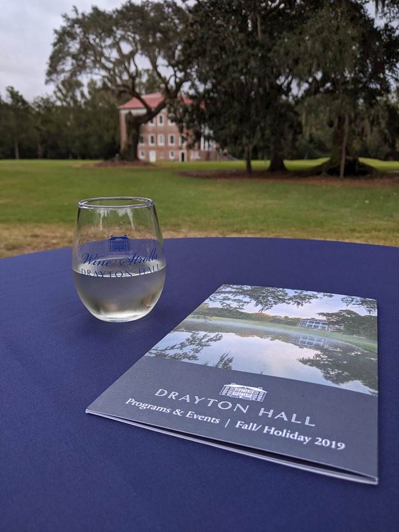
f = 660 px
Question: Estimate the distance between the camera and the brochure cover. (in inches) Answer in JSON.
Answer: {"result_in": 17.9}

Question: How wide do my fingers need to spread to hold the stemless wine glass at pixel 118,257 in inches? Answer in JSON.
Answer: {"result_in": 4.0}

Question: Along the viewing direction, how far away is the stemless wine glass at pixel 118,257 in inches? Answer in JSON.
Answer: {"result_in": 21.3}

